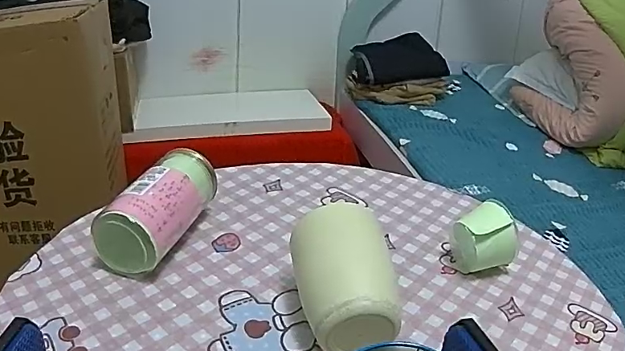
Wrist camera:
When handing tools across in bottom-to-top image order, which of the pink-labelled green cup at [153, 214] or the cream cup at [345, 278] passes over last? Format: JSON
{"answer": "the pink-labelled green cup"}
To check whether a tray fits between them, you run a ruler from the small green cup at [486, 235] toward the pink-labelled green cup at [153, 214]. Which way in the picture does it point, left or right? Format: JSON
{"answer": "left"}
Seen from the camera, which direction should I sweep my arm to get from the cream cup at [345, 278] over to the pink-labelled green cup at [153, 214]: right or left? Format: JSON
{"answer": "left"}
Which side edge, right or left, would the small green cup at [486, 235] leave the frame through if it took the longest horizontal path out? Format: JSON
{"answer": "left"}
